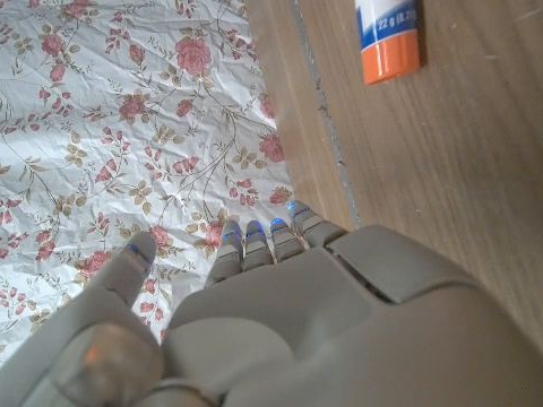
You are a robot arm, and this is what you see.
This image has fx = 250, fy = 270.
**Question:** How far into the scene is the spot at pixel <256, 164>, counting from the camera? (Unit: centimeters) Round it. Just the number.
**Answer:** 53

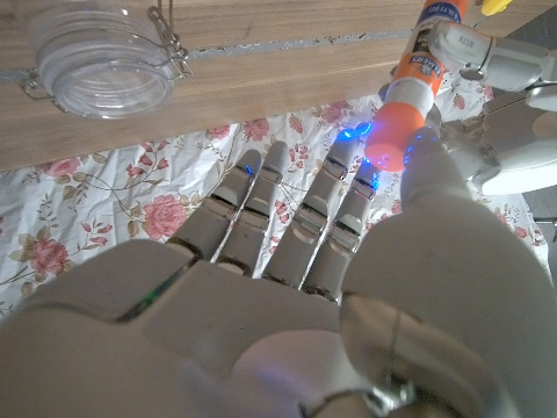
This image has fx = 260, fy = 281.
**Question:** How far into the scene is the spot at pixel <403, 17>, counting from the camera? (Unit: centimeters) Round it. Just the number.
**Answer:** 39

